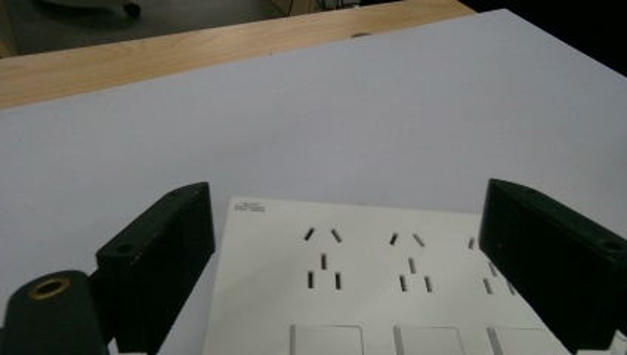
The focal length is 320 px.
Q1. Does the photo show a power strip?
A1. yes

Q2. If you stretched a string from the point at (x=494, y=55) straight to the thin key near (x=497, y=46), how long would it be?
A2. I can't see the thin key here.

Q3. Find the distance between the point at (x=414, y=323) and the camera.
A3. 14.0 cm

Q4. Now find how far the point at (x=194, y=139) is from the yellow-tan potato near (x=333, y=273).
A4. I don't see the yellow-tan potato anywhere in the frame.

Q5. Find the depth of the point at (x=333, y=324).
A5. 13.4 cm

